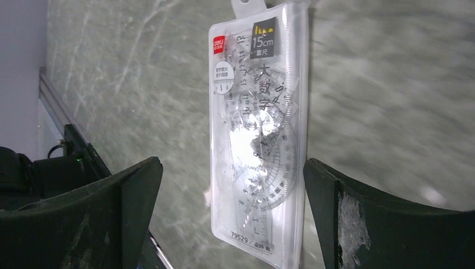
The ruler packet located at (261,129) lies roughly 37 mm from the fingertips.
